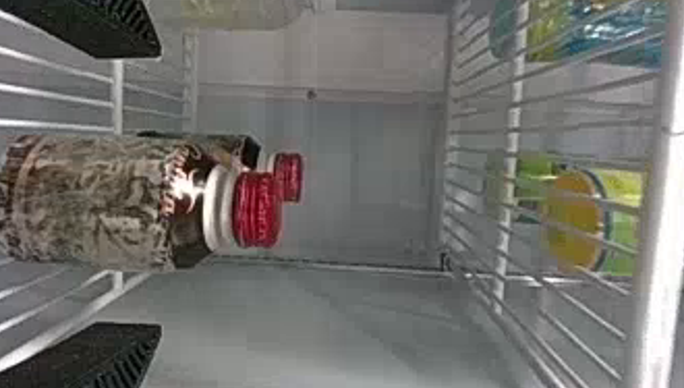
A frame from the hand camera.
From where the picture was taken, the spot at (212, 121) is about 49.6 cm away.
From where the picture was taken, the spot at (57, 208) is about 19.6 cm away.
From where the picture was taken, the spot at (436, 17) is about 47.8 cm away.
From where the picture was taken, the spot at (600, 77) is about 48.2 cm away.
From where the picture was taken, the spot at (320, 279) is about 44.5 cm away.
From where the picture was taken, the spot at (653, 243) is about 16.0 cm away.
